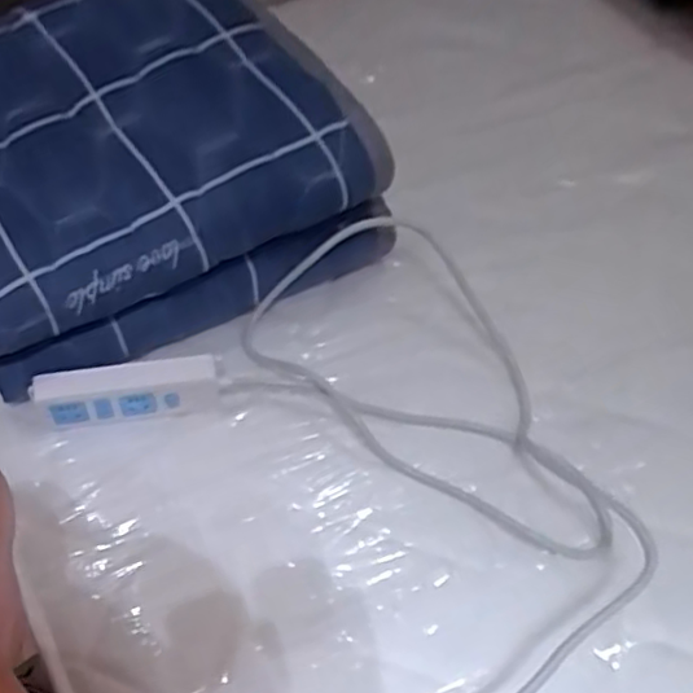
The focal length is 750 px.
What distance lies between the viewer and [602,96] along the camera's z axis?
3.349ft

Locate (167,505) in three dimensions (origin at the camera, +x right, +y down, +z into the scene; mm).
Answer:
(-159, 141, 646)

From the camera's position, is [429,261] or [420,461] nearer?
[420,461]

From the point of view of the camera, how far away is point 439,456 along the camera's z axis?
713 millimetres

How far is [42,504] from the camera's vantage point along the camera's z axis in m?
0.633

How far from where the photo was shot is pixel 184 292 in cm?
71.9

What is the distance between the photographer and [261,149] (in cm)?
71.4

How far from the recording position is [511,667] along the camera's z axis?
1.948 ft

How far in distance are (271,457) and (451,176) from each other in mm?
401

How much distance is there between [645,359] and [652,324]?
0.153ft

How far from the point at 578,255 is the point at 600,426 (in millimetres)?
219

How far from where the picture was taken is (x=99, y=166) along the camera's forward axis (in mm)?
695

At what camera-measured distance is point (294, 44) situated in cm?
78.8

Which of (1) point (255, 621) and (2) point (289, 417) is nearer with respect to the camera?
(1) point (255, 621)

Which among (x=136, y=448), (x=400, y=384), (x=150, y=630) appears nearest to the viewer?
(x=150, y=630)

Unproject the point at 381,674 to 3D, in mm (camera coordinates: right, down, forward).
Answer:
(30, 262, 583)

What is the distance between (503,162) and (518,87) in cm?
12.0

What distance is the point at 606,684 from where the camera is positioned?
0.603 m

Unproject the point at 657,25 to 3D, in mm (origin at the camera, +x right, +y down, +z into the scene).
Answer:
(341, -353, 1080)

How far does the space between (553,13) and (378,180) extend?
0.435 m

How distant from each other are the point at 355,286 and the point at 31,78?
367 millimetres

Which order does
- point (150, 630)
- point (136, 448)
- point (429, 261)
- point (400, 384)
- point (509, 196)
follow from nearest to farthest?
point (150, 630) < point (136, 448) < point (400, 384) < point (429, 261) < point (509, 196)

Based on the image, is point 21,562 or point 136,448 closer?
point 21,562
